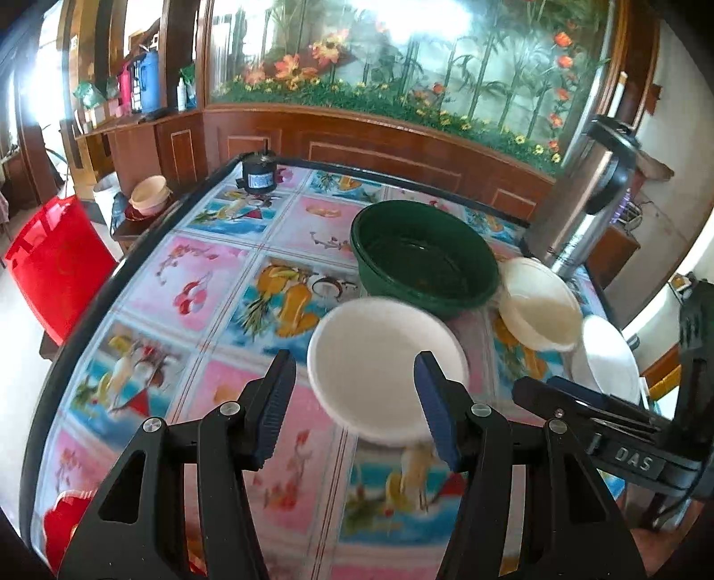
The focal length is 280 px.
distance from camera to the small black jar: 39.2 cm
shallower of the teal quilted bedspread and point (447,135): not in this picture
measured depth of point (485,195): 112.0 cm
dark green basin (x, y): (424,263)
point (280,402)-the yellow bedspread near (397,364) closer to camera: not in frame
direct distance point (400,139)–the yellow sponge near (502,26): not in view
viewer distance to the table near (197,277): 28.7 cm
point (444,116) distance from lens: 93.6 cm
depth offset the cream bowl near (535,308) relative to point (443,499): 16.6 cm
